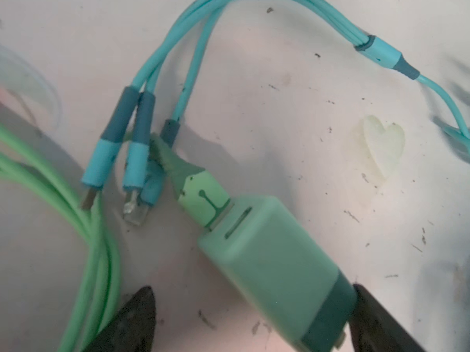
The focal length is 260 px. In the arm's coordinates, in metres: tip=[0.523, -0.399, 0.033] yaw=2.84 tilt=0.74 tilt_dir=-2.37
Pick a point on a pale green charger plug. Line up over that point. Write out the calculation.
Pale green charger plug: pixel (273, 266)
Going straight down, the gripper lands at: (246, 298)
Gap right in the image ≈ 0.000 m
Gap up in the image ≈ 0.015 m
Image right, in the arm's axes = (cos(yaw), sin(yaw)) = (cos(2.84), sin(2.84)) = (-0.955, 0.297)
Image up, in the arm's axes = (-sin(yaw), cos(yaw)) = (-0.297, -0.955)
Move = gap right × image right + gap up × image up = 0.000 × (-0.955, 0.297) + 0.015 × (-0.297, -0.955) = (-0.004, -0.014) m
Target = tip + move = (0.523, -0.399) + (-0.004, -0.014) = (0.519, -0.413) m
Length of the move = √((-0.004)² + (-0.014)²) = 0.015 m
Lined up before the move (within 0.02 m)? 0.015 < 0.02, so yes
